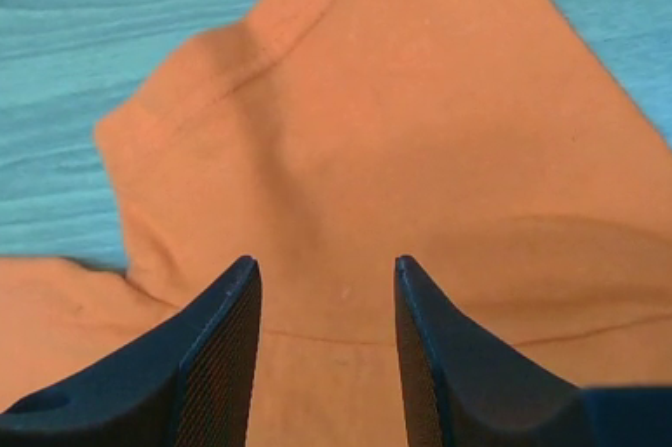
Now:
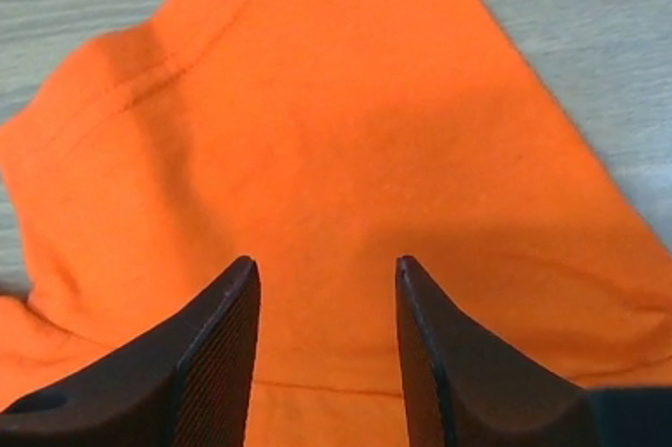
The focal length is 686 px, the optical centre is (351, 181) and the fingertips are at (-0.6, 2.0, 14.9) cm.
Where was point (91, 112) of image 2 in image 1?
[191, 101]
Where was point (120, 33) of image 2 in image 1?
[216, 32]
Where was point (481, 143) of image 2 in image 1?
[548, 120]
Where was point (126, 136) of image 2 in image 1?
[224, 121]
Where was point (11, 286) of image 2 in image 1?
[109, 264]
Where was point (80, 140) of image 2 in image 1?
[179, 127]
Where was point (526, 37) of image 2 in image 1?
[587, 26]
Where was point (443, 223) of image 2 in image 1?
[514, 192]
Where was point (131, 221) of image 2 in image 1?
[226, 199]
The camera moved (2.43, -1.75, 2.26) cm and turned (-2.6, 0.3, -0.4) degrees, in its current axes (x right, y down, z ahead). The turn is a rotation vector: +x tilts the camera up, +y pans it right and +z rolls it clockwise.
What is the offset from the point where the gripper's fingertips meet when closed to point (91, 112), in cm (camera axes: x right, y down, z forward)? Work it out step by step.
In image 1: (191, 101)
Lens distortion: small
Corrected for the turn = (191, 101) rotated by (2.6, -0.3, 0.4) degrees = (187, 68)
Disparity in x = 187 - 91 = 96 px
Pixels from centre = 187 - 351 = -164 px
Depth = (focal length · move right - pixels from centre · move ahead) / disparity = (686 · 2.43 - (-164) · 2.26) / 96 = (1666.98 - (-370.64)) / 96 = 2037.62 / 96 = 21.2 cm
Right of the camera = (x - centre x) · depth / focal length = (91 - 351) · 21.2 / 686 = -8.0 cm
Down from the camera = (y - centre y) · depth / focal length = (112 - 181) · 21.2 / 686 = -2.1 cm
Offset = (right, down, depth) - fingertips = (-8.0, -2.1, 21.2) - (-0.6, 2.0, 14.9) = (-7.4, -4.1, 6.3) cm
Would closing now pinch that exact spot? no
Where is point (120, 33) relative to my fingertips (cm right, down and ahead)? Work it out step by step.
In image 1: (216, 32)
Lens distortion: small
Corrected for the turn = (216, 32) rotated by (2.6, -0.3, 0.4) degrees = (212, -2)
Disparity in x = 212 - 120 = 92 px
Pixels from centre = 212 - 351 = -139 px
Depth = (focal length · move right - pixels from centre · move ahead) / disparity = (686 · 2.43 - (-139) · 2.26) / 92 = (1666.98 - (-314.14)) / 92 = 1981.12 / 92 = 21.5 cm
Right of the camera = (x - centre x) · depth / focal length = (120 - 351) · 21.5 / 686 = -7.2 cm
Down from the camera = (y - centre y) · depth / focal length = (33 - 181) · 21.5 / 686 = -4.6 cm
Offset = (right, down, depth) - fingertips = (-7.2, -4.6, 21.5) - (-0.6, 2.0, 14.9) = (-6.6, -6.6, 6.6) cm
Would closing now pinch that exact spot? no
